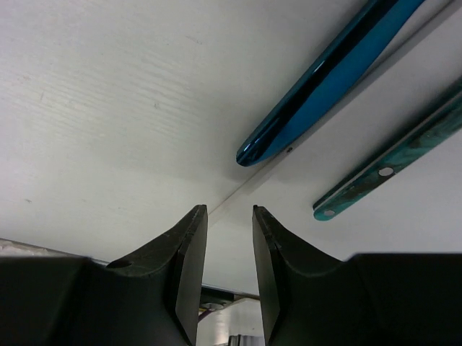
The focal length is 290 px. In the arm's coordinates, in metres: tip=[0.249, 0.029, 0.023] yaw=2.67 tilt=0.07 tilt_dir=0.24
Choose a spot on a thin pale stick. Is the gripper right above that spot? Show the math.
Thin pale stick: pixel (245, 189)
Spot straight below the gripper: (230, 179)
Error right in the image: about 0.009 m
Error up in the image: about -0.009 m
Image right, in the arm's axes = (cos(yaw), sin(yaw)) = (cos(2.67), sin(2.67)) = (-0.891, 0.454)
Image up, in the arm's axes = (-sin(yaw), cos(yaw)) = (-0.454, -0.891)
Move = error right * image right + error up * image up = 0.009 * (-0.891, 0.454) + (-0.009) * (-0.454, -0.891) = (-0.004, 0.012) m
Goal = tip + move = (0.249, 0.029) + (-0.004, 0.012) = (0.245, 0.041) m
Length of the move = sqrt((-0.004)^2 + 0.012^2) = 0.013 m
Lined up (within 0.02 m)? 0.013 < 0.02, so yes
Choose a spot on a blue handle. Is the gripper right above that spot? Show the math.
Blue handle: pixel (325, 79)
Spot straight below the gripper: (230, 179)
Error right in the image: about 0.035 m
Error up in the image: about 0.070 m
Image right, in the arm's axes = (cos(yaw), sin(yaw)) = (cos(2.67), sin(2.67)) = (-0.891, 0.454)
Image up, in the arm's axes = (-sin(yaw), cos(yaw)) = (-0.454, -0.891)
Move = error right * image right + error up * image up = 0.035 * (-0.891, 0.454) + 0.070 * (-0.454, -0.891) = (-0.063, -0.046) m
Goal = tip + move = (0.249, 0.029) + (-0.063, -0.046) = (0.186, -0.017) m
Length of the move = sqrt((-0.063)^2 + (-0.046)^2) = 0.078 m
Lined up (within 0.02 m)? 0.078 >= 0.02, so no
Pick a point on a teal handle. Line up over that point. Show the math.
Teal handle: pixel (390, 169)
Spot straight below the gripper: (230, 179)
Error right in the image: about 0.076 m
Error up in the image: about 0.025 m
Image right, in the arm's axes = (cos(yaw), sin(yaw)) = (cos(2.67), sin(2.67)) = (-0.891, 0.454)
Image up, in the arm's axes = (-sin(yaw), cos(yaw)) = (-0.454, -0.891)
Move = error right * image right + error up * image up = 0.076 * (-0.891, 0.454) + 0.025 * (-0.454, -0.891) = (-0.079, 0.012) m
Goal = tip + move = (0.249, 0.029) + (-0.079, 0.012) = (0.170, 0.041) m
Length of the move = sqrt((-0.079)^2 + 0.012^2) = 0.080 m
Lined up already (within 0.02 m)? 0.080 >= 0.02, so no
